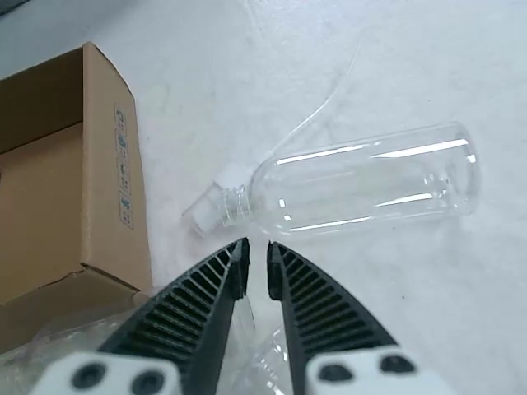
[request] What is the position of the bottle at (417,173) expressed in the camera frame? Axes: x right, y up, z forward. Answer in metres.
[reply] (0.078, 0.013, 0.197)
